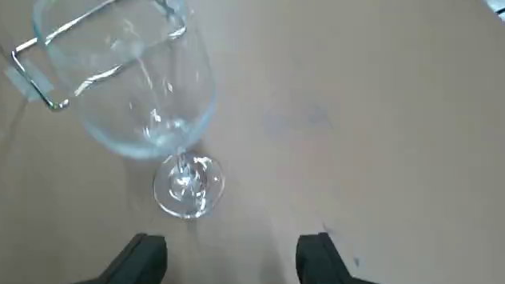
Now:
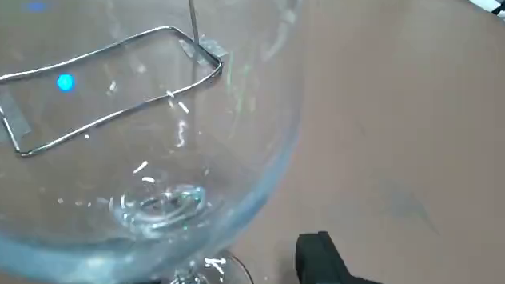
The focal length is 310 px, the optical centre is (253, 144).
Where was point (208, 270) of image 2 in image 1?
[196, 164]
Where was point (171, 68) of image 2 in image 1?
[150, 22]
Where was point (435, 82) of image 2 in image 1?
[359, 19]
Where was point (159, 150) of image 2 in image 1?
[153, 92]
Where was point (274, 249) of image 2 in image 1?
[233, 149]
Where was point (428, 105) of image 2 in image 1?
[349, 40]
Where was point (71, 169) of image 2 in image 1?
[95, 110]
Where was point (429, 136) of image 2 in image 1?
[344, 66]
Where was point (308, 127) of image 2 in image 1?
[257, 65]
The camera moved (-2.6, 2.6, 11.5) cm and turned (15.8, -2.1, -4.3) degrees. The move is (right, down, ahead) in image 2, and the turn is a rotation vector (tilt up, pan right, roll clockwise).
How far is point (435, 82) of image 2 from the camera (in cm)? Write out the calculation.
In image 1: (359, 19)
Lens distortion: small
Without the rotation = (359, 19) rotated by (-15.8, 2.1, 4.3) degrees = (370, 118)
Shift in x = 370 - 435 = -65 px
Pixels from centre = 370 - 253 = 117 px
Depth = (focal length · move right - pixels from centre · move ahead) / shift = (310 · (-2.6) - 117 · 11.5) / (-65) = (-806 - 1345.5) / (-65) = -2151.5 / (-65) = 33.1 cm
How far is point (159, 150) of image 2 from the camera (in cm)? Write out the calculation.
In image 1: (153, 92)
Lens distortion: small
Without the rotation = (153, 92) rotated by (-15.8, 2.1, 4.3) degrees = (167, 171)
Shift in y = 171 - 150 = 21 px
Pixels from centre = 171 - 144 = 27 px
Depth = (focal length · move down - pixels from centre · move ahead) / shift = (310 · 2.6 - 27 · 11.5) / 21 = (806 - 310.5) / 21 = 495.5 / 21 = 23.6 cm
